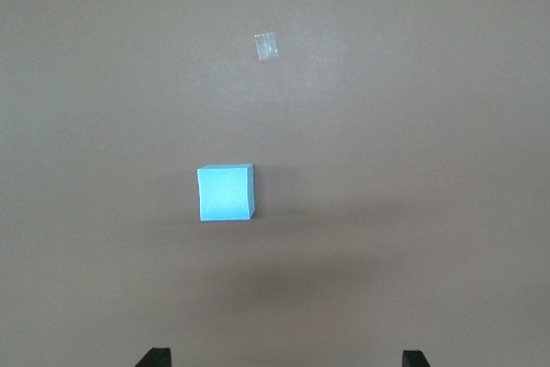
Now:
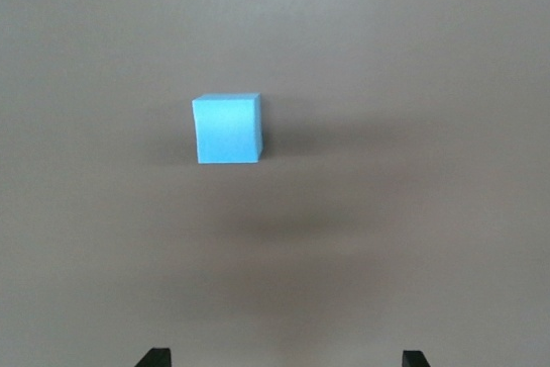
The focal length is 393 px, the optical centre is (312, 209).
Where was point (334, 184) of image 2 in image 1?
[317, 239]
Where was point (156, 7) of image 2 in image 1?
[171, 98]
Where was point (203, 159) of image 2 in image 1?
[204, 217]
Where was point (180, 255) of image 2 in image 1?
[180, 306]
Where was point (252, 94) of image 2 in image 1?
[247, 164]
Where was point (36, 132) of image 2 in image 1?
[63, 198]
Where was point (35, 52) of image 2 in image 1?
[71, 133]
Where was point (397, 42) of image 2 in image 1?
[364, 122]
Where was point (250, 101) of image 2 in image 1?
[245, 169]
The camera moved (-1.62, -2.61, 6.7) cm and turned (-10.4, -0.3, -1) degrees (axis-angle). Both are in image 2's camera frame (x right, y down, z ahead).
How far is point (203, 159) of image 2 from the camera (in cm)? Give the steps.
Same point in image 1: (204, 217)
Lens distortion: small
Corrected for the turn = (204, 217) rotated by (10.4, 0.3, 1) degrees = (205, 143)
Parallax in y = 143 - 159 = -16 px
Pixels from centre = 143 - 209 = -66 px
Depth = (focal length * move down - pixels from centre * move ahead) / parallax = (393 * (-2.61) - (-66) * 6.7) / (-16) = (-1025.73 - (-442.2)) / (-16) = -583.53 / (-16) = 36.5 cm
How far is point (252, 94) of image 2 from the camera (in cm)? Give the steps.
Same point in image 1: (247, 164)
Lens distortion: small
Corrected for the turn = (247, 164) rotated by (10.4, 0.3, 1) degrees = (248, 88)
Parallax in y = 88 - 94 = -6 px, too small to triangulate
Estimated depth ~ 41.7 cm
